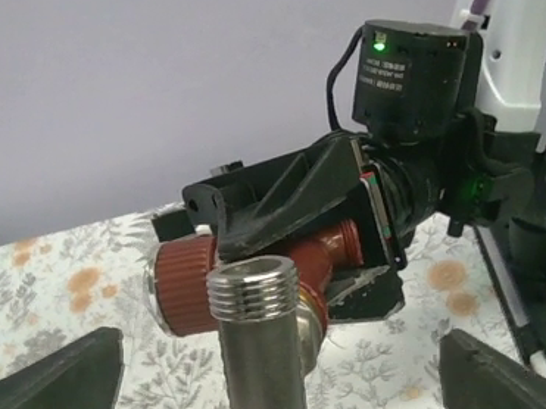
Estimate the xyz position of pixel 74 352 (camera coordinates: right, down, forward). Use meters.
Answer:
(-0.042, 0.031, 0.120)

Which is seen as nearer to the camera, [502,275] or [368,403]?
[368,403]

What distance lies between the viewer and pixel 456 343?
130mm

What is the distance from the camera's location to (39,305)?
72.4 centimetres

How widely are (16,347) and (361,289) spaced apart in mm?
578

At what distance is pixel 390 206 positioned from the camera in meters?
0.252

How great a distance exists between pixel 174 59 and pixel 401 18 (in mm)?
284

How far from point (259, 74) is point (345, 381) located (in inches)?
16.53

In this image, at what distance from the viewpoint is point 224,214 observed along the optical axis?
0.701ft

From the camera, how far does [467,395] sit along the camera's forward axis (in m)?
0.120

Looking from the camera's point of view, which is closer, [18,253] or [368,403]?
[368,403]

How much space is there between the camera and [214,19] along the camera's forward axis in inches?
28.14

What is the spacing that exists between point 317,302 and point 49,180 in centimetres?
74.7

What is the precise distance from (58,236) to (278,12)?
438mm

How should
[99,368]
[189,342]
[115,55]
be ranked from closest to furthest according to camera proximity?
[99,368] < [189,342] < [115,55]

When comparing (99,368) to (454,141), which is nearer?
(99,368)

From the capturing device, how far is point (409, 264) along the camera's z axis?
23.13 inches

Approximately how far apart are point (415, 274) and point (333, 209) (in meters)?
0.359

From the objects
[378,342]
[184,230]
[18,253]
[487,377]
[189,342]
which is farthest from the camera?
[18,253]

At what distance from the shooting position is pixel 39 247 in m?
0.826

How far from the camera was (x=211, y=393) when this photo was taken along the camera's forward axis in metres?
0.535

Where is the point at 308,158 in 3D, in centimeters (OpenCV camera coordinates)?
(1.5, -1.9, 24.3)

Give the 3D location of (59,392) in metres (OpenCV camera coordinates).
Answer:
(-0.041, 0.036, 0.108)
